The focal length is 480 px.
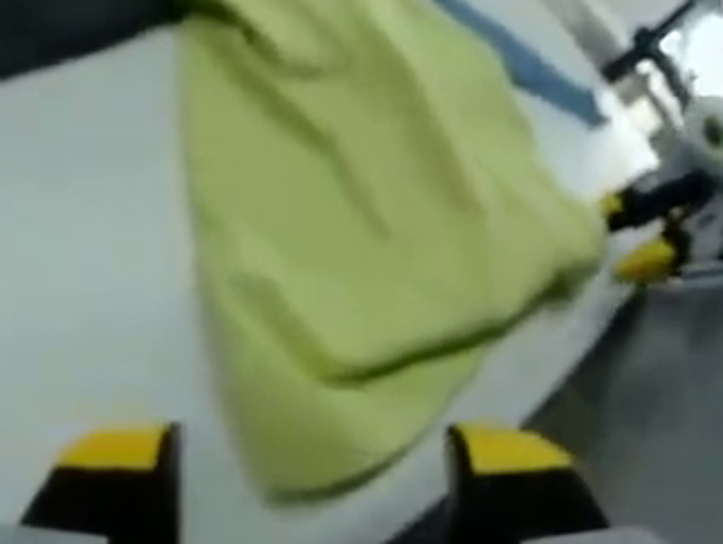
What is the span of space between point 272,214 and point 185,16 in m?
0.12

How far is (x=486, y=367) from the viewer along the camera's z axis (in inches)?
8.33

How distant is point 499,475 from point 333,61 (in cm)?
21.3

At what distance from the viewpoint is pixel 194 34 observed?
0.19 metres

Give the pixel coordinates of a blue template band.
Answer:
(533, 75)

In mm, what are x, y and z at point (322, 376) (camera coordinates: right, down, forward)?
(-12, 34, 151)

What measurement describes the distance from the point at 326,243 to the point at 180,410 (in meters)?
0.08

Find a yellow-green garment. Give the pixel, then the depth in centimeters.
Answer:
[346, 185], 19.7 centimeters

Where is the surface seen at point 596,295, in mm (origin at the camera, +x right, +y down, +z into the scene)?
(172, 20, 320)

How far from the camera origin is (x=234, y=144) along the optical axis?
0.557ft

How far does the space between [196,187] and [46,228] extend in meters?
0.05

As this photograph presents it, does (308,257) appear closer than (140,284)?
No

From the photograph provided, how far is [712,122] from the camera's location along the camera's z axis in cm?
26.4

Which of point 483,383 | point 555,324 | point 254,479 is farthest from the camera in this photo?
point 555,324

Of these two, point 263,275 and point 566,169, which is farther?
point 566,169

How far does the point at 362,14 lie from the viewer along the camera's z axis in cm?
28.3

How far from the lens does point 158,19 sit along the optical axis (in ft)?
0.60

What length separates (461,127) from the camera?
277 mm

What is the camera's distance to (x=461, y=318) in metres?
0.20
